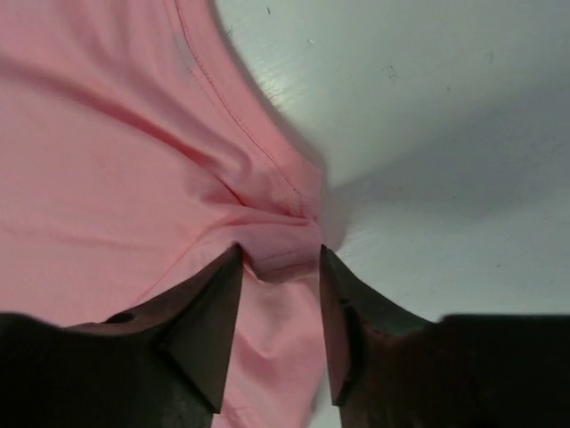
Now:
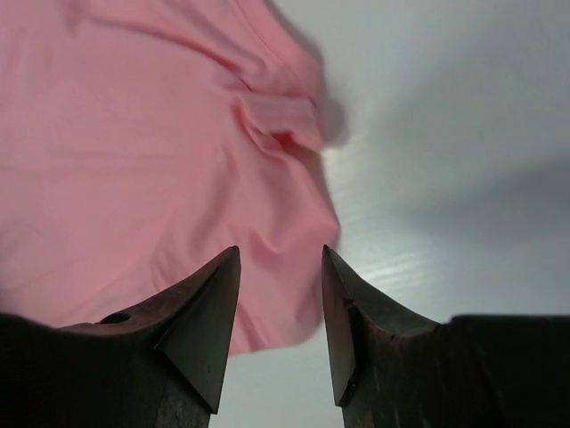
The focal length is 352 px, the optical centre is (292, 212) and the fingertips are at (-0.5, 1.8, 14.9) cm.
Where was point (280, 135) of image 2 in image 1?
[273, 254]
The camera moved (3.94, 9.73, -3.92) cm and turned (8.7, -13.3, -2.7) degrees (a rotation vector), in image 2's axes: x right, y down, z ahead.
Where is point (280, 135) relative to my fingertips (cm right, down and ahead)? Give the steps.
Match in image 1: (273, 254)
Lens distortion: small
With the camera's turn undone = (273, 254) rotated by (-8.7, 13.3, 2.7) degrees = (353, 312)
Shift in y = 312 − 135 = 177 px
Pixels from centre = 312 − 212 = 100 px
Depth = (focal length × move down − pixels from centre × move ahead) / shift = (352 × 9.73 − 100 × (-3.92)) / 177 = (3424.96 − (-392)) / 177 = 3816.96 / 177 = 21.6 cm
Right of the camera = (x − centre x) × depth / focal length = (280 − 292) × 21.6 / 352 = -0.7 cm
Down from the camera = (y − centre y) × depth / focal length = (135 − 212) × 21.6 / 352 = -4.7 cm
Offset = (right, down, depth) − fingertips = (-0.7, -4.7, 21.6) − (-0.5, 1.8, 14.9) = (-0.2, -6.5, 6.7) cm
Would the fingertips close on that exact spot? no
